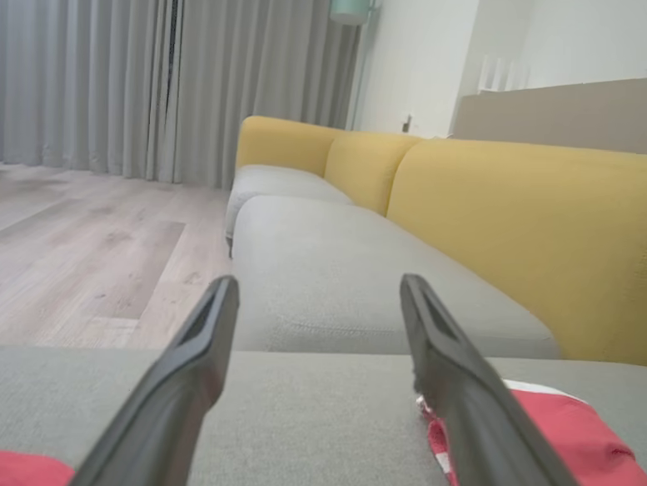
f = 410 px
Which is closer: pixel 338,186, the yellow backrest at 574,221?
Pretty sure it's the yellow backrest at 574,221.
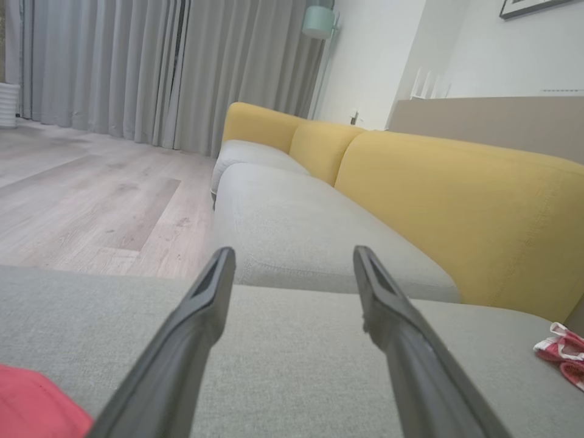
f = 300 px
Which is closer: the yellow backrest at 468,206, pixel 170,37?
Pretty sure it's the yellow backrest at 468,206.
